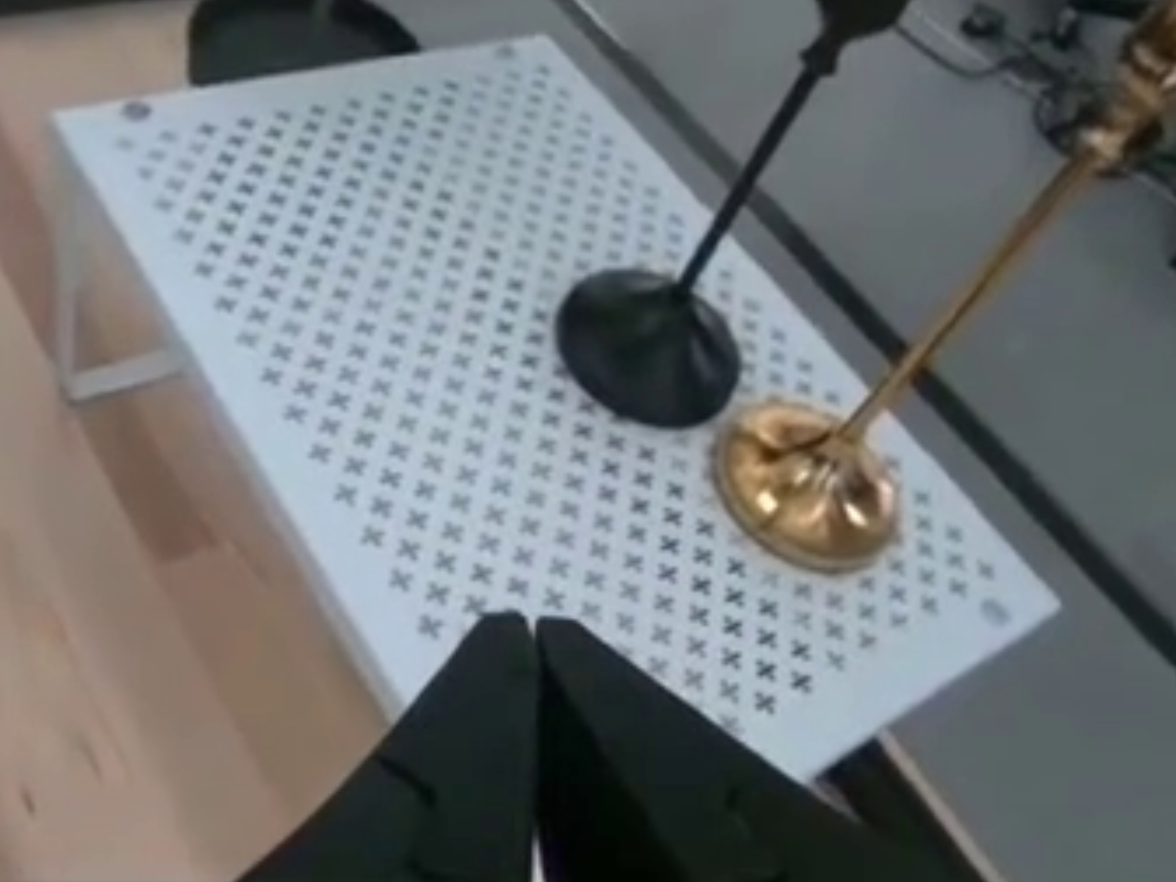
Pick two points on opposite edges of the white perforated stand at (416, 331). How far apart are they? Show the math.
True span ≈ 32.2 cm
Edges: (193, 92), (824, 767)
Span in pixels = √((824 − 193)² + (767 − 92)²) = 924 px
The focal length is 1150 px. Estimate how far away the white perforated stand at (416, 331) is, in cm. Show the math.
Depth = focal length × true span / span in pixels = 1150 × 32.2 / 924 = 40.1 cm
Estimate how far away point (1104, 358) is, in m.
2.234
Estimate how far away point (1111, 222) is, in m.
2.546
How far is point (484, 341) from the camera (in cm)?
39.4
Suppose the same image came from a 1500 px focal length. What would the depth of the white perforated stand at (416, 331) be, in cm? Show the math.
Depth = focal length × true span / span in pixels = 1500 × 32.2 / 924 = 52.3 cm
